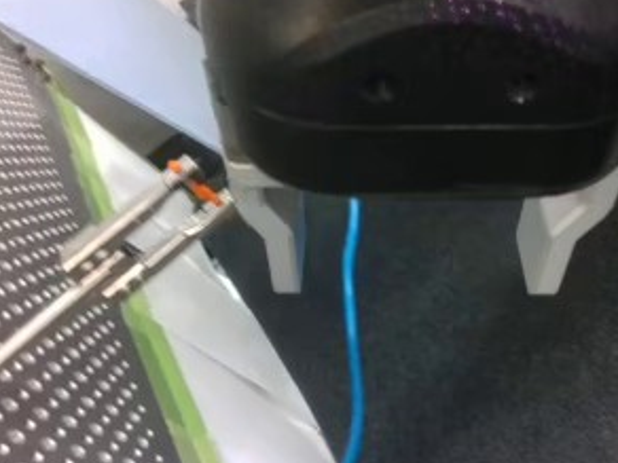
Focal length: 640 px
What's the depth to point (212,383)?
=> roughly 58.0 cm
What's the depth to the orange-tipped clip located at (195,187)?
=> roughly 25.0 cm
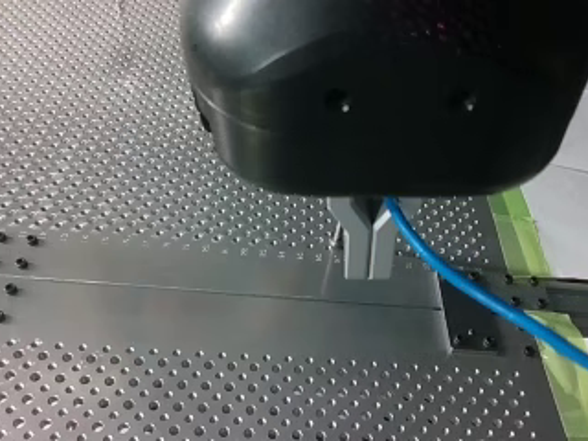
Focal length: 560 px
What's the depth to point (24,109)?
=> roughly 71.1 cm
What's the depth to point (103,61)?
=> roughly 79.9 cm
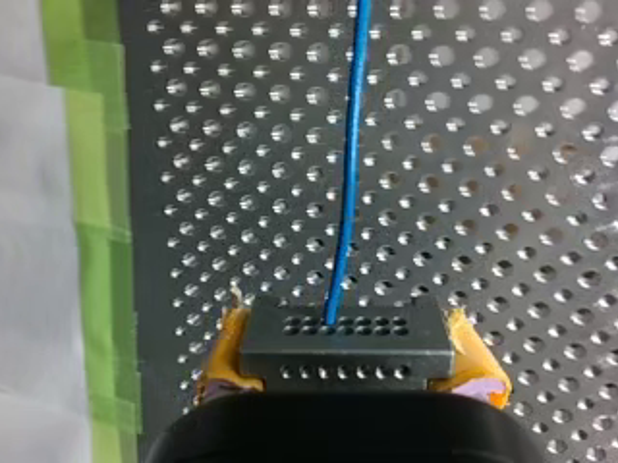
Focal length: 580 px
What's the depth to point (167,110)?
=> roughly 32.6 cm
What's the depth to point (425,78)?
=> roughly 27.5 cm
